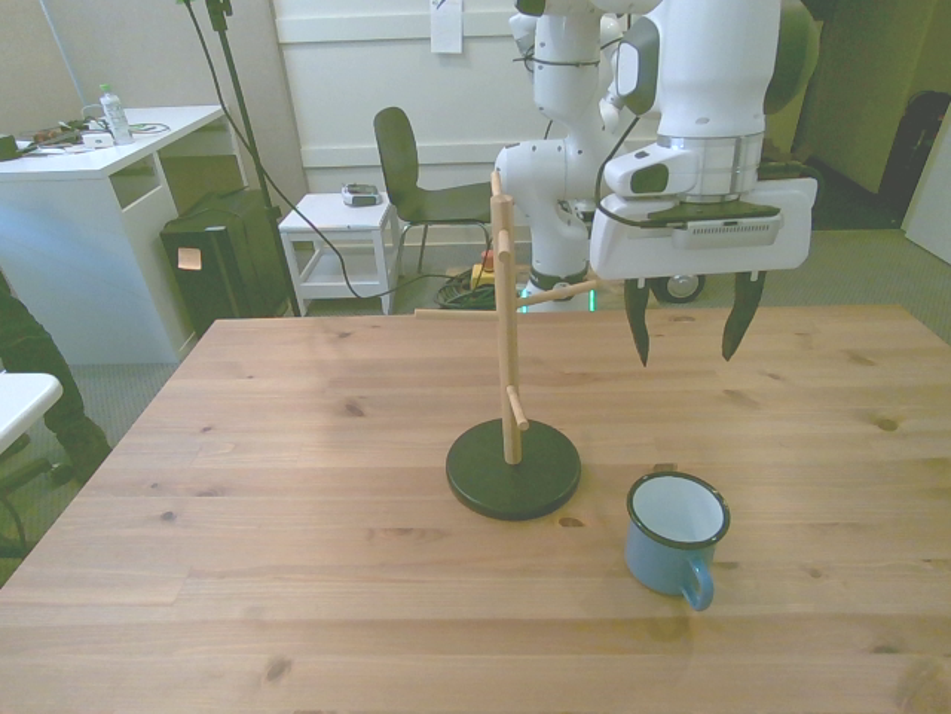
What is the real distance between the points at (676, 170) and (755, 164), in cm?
6.5
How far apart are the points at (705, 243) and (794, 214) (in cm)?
7.9
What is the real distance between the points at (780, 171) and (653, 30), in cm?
16.6
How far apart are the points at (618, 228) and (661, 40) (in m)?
0.16
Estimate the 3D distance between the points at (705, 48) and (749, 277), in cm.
21.2
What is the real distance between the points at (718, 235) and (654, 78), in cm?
14.9
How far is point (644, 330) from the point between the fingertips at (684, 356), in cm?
6.1
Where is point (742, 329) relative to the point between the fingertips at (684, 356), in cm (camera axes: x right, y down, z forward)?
4.8, -2.7, -2.6
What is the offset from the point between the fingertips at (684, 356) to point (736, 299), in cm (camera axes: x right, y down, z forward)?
3.6, -5.5, -4.0
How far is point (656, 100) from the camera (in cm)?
51.0
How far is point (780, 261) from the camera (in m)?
0.53
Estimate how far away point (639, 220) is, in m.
0.52
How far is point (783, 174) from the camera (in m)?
0.52
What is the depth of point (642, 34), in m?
0.50
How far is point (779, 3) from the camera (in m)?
0.43
